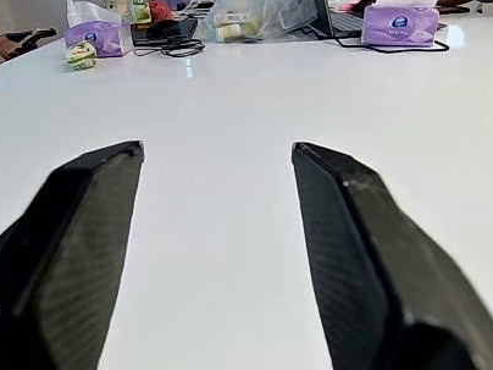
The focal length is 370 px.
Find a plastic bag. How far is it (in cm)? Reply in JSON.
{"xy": [256, 9], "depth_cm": 81.8}
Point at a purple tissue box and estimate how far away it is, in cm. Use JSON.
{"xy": [389, 27], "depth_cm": 68.2}
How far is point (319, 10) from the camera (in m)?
0.838
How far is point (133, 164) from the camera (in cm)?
9.4
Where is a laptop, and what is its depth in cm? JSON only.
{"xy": [330, 25], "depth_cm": 80.8}
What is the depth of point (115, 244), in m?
0.080
